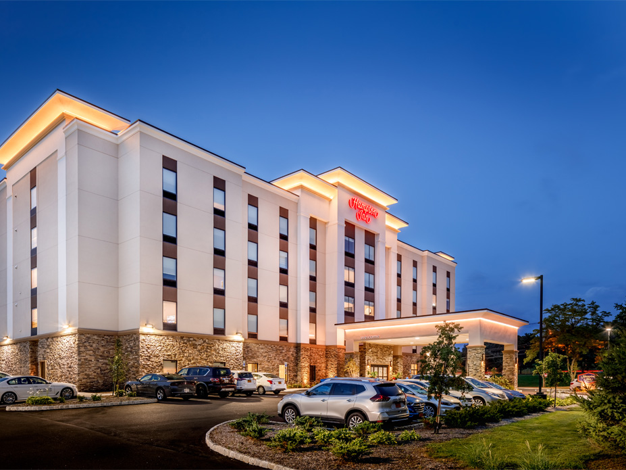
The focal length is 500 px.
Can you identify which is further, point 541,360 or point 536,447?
point 541,360

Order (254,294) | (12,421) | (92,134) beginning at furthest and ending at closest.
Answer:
(254,294) > (92,134) > (12,421)

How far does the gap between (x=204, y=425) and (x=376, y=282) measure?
135ft

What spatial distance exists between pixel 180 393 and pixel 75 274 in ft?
43.2

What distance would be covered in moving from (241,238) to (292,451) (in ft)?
103

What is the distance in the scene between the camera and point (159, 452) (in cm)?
1195

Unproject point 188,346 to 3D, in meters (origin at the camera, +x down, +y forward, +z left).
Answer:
(8.17, 36.77, 9.15)

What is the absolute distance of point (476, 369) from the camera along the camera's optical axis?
122 ft

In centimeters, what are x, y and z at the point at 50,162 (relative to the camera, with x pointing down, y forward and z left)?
(-557, 3877, 2022)

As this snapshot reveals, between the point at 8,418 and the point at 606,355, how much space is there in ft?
63.3

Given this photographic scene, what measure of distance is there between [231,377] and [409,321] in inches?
738

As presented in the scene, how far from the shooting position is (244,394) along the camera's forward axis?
33.1m

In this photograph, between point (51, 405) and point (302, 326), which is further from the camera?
point (302, 326)

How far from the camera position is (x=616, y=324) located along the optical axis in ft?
37.1

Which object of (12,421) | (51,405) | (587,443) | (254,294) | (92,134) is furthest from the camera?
(254,294)

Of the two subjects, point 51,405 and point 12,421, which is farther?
point 51,405

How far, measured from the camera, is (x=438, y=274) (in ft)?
239

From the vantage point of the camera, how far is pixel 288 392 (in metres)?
37.6

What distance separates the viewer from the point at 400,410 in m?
15.3

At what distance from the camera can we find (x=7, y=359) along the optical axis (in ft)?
141

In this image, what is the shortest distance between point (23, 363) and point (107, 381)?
11350 mm

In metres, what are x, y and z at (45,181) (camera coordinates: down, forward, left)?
(-4.18, 39.40, 20.97)

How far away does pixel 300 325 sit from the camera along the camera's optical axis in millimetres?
47628
